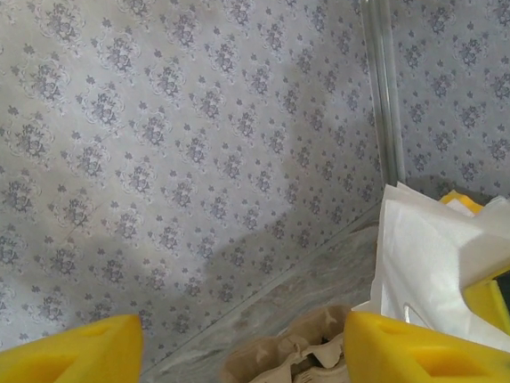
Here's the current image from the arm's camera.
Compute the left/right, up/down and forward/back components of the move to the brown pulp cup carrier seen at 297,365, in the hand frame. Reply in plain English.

You'd move 78mm to the right, 327mm down and 256mm forward.

